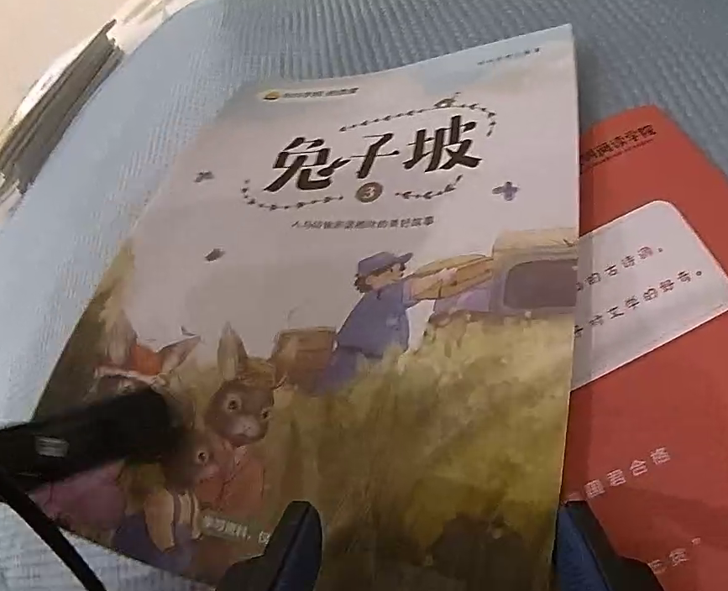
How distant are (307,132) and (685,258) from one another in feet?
0.496

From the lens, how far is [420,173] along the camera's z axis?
0.168m

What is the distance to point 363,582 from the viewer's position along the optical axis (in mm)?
106

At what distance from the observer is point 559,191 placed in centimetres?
14.5

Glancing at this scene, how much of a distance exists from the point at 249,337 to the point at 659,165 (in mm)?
138

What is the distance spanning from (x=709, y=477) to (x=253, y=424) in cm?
11.7

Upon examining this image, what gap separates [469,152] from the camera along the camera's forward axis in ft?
0.542

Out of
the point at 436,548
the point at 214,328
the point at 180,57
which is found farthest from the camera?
the point at 180,57

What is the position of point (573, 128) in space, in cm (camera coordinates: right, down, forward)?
(6.7, -5.8, 15.6)

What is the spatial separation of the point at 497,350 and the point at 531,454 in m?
0.028

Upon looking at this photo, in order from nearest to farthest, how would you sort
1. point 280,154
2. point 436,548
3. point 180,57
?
1. point 436,548
2. point 280,154
3. point 180,57

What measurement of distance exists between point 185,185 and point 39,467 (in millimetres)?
137

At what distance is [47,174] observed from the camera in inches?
16.28

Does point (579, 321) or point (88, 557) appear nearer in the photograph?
point (579, 321)

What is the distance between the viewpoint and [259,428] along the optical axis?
0.133 m

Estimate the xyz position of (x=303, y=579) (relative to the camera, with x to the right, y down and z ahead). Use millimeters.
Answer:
(-13, 54, 88)

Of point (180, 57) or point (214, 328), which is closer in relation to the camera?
point (214, 328)

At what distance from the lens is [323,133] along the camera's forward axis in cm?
20.3

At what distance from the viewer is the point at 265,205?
185 millimetres

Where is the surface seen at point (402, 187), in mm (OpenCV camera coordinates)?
(12, -35, 167)

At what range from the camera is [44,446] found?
112 millimetres

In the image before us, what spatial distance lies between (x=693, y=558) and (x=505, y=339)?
0.071m

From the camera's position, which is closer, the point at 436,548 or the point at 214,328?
the point at 436,548
